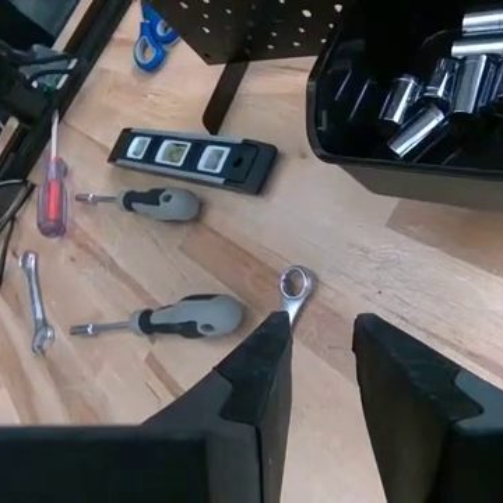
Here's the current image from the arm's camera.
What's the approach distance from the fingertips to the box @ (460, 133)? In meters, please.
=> Something like 0.12 meters.
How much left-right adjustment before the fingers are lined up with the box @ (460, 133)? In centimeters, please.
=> Best guess: 7 centimeters right.
